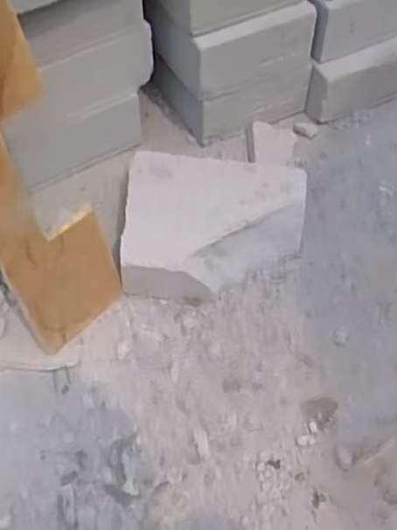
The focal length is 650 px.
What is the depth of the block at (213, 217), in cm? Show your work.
Endpoints: (123, 226), (302, 226)
Real span ≈ 24.9 cm
Apparent span = 302 − 123 = 179 px
Depth = focal length × real span ÷ apparent span = 650 × 24.9 ÷ 179 = 90.4 cm
